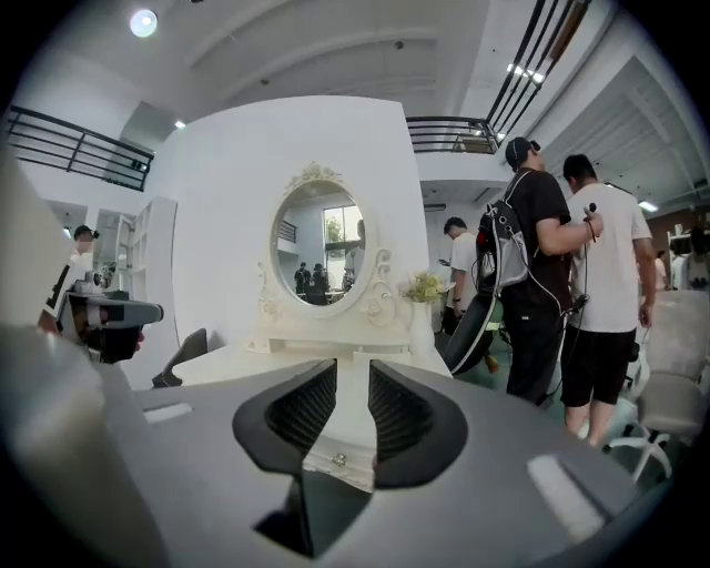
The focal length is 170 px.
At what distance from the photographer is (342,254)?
785mm

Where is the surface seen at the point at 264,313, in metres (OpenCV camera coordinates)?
(-0.469, 0.177, 0.813)

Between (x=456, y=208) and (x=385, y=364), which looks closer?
(x=385, y=364)

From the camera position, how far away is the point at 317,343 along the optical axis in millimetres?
716

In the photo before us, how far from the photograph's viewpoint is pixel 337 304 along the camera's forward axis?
74.0 centimetres

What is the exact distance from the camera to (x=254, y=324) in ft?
2.771

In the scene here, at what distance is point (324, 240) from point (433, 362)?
0.716 meters

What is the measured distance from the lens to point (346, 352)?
0.670m

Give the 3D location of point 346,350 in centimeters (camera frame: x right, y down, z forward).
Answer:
(-3.0, 29.5, 67.2)

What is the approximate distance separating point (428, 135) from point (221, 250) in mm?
3495

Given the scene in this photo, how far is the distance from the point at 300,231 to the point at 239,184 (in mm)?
559

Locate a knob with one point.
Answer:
[338,458]

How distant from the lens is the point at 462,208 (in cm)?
297.4

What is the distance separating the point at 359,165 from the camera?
0.729 meters

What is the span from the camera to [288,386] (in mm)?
66

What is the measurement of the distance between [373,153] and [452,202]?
312.6 cm

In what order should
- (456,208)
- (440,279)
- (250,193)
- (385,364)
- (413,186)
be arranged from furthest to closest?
(456,208) → (250,193) → (413,186) → (440,279) → (385,364)
